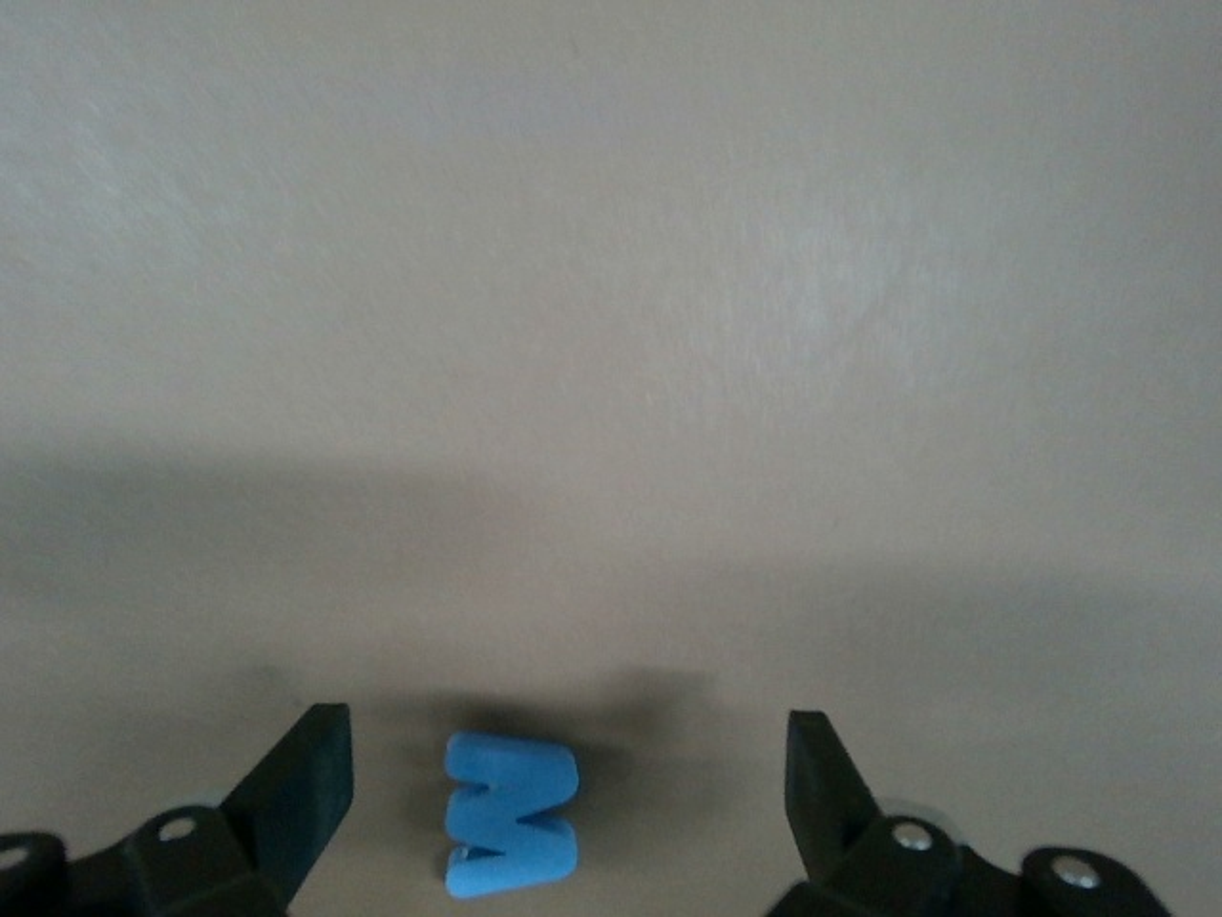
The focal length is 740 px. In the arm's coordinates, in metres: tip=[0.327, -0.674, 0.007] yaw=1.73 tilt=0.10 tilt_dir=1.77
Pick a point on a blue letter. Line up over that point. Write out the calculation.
Blue letter: at (516, 849)
Spot straight below the gripper: (567, 715)
Error right in the image ≈ -0.013 m
Error up in the image ≈ -0.028 m
Image right, in the arm's axes = (cos(yaw), sin(yaw)) = (cos(1.73), sin(1.73)) = (-0.159, 0.987)
Image up, in the arm's axes = (-sin(yaw), cos(yaw)) = (-0.987, -0.159)
Move = error right × image right + error up × image up = -0.013 × (-0.159, 0.987) + (-0.028) × (-0.987, -0.159) = (0.030, -0.008) m
Goal = tip + move = (0.327, -0.674) + (0.030, -0.008) = (0.357, -0.682) m
Distance to move = √(0.030² + (-0.008)²) = 0.031 m
Lined up before the move (within 0.02 m)? 0.031 ≥ 0.02, so no
